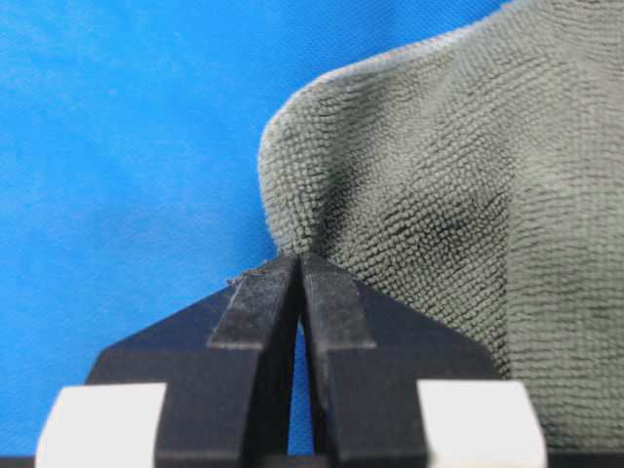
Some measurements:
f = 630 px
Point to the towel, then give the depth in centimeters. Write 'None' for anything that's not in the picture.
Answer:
(x=440, y=175), 17.3 cm
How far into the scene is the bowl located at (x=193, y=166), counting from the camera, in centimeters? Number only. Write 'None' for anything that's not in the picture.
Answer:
None
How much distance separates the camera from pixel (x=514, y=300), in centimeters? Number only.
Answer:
17.3
